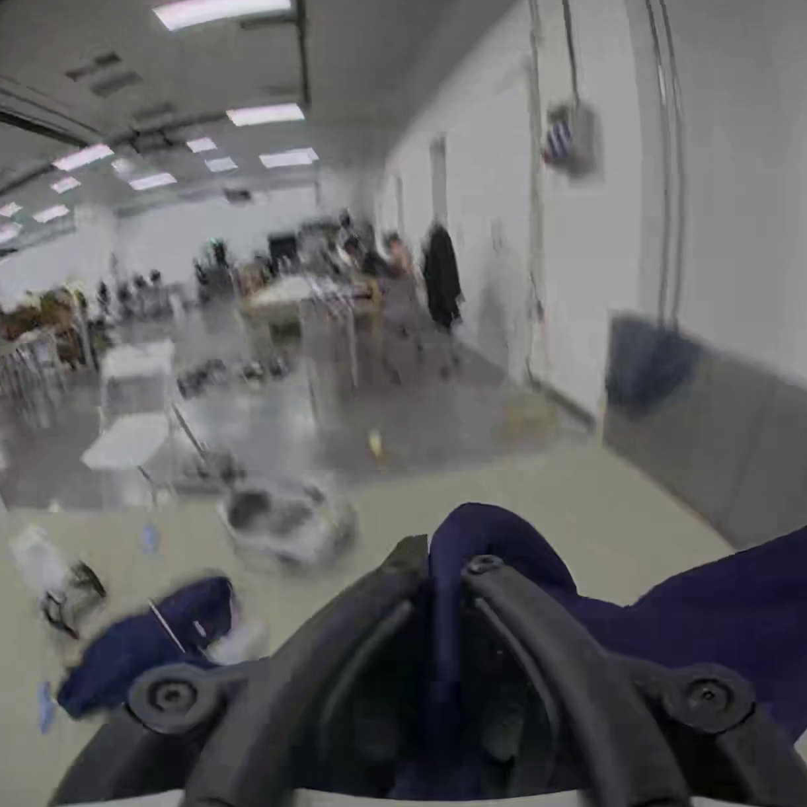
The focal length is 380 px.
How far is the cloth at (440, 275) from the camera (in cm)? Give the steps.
True size: about 78.6 cm
Endpoints: (433, 229), (449, 328)
Apparent size = sqrt((449 - 433)^2 + (328 - 229)^2) = 100 px
Depth = focal length * true size / apparent size = 380 * 78.6 / 100 = 298.7 cm
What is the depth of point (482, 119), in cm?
278.3
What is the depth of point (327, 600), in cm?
58.1
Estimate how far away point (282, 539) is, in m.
0.642
